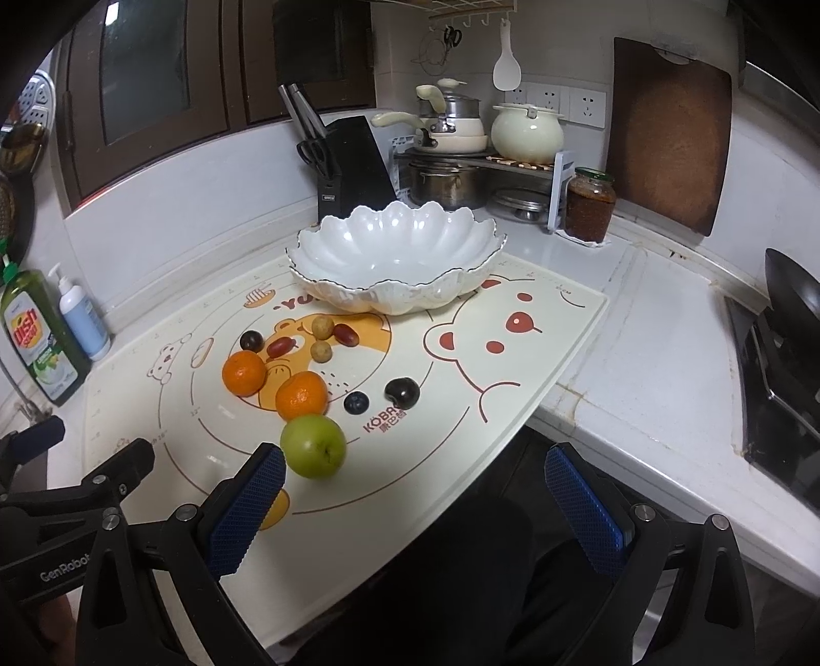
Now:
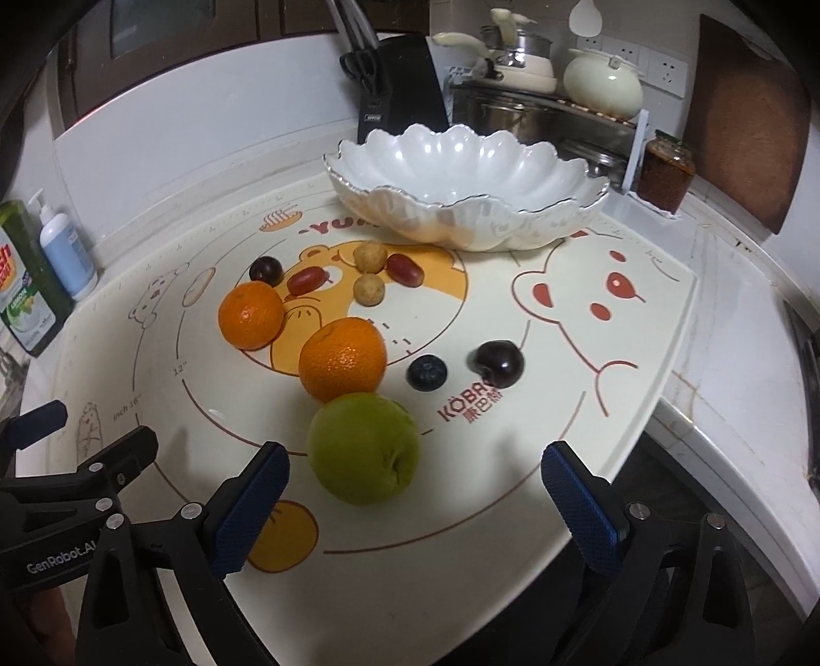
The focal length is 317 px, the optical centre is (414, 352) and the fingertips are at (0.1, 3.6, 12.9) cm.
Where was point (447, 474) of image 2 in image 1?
[368, 463]
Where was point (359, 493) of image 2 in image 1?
[309, 470]
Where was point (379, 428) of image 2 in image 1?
[318, 430]
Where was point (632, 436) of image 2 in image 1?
[507, 435]
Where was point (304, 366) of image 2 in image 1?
[278, 403]
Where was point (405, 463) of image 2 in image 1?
[333, 450]
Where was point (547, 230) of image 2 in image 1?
[447, 292]
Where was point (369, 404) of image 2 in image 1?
[313, 419]
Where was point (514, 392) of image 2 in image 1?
[414, 411]
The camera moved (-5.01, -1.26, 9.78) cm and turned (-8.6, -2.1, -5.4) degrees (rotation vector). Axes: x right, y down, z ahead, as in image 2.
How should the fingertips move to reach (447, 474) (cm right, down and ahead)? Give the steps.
In image 1: (368, 463)
Lens distortion: too large to triangulate
Depth by eye ≈ 14.6 cm
Right of the camera ≈ 1.6 cm
Down from the camera ≈ 6.0 cm
From the fingertips = (right, down, depth) - fingertips = (1.6, 6.0, 14.6) - (0.1, 3.6, 12.9) = (1.5, 2.4, 1.7) cm
Would closing now pinch that exact spot? no
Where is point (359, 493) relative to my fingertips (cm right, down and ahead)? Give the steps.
In image 1: (309, 470)
Lens distortion: small
Without the rotation = (309, 470) rotated by (8.6, 2.1, 5.4) degrees = (318, 408)
Parallax in y = 408 - 493 = -85 px
Pixels from centre = 408 - 352 = 56 px
Depth = (focal length * move down - pixels from centre * move ahead) / parallax = (317 * (-1.26) - 56 * 9.78) / (-85) = (-399.42 - 547.68) / (-85) = -947.1 / (-85) = 11.1 cm
Right of the camera ≈ -2.1 cm
Down from the camera ≈ 5.4 cm
From the fingertips = (right, down, depth) - fingertips = (-2.1, 5.4, 11.1) - (0.1, 3.6, 12.9) = (-2.2, 1.8, -1.8) cm
Would closing now pinch that exact spot? maybe
